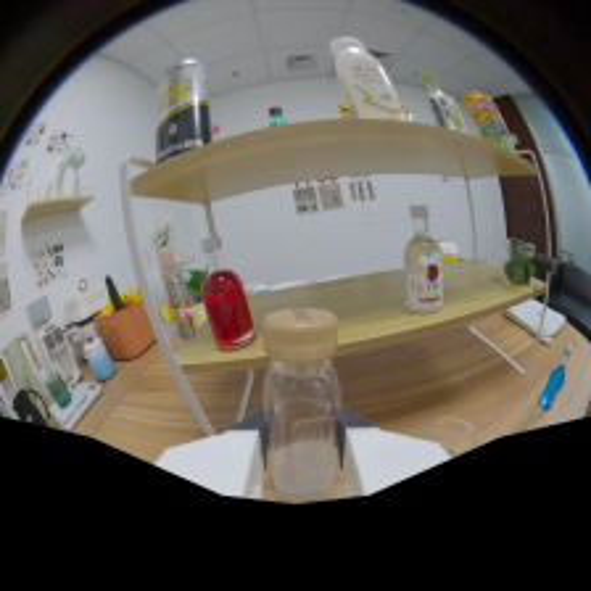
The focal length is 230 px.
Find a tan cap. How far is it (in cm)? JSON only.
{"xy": [299, 333], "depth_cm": 8.7}
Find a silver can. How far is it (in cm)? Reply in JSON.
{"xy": [175, 120], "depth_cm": 12.7}
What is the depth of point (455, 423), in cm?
14.8
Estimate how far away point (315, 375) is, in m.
0.094
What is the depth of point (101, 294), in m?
0.579
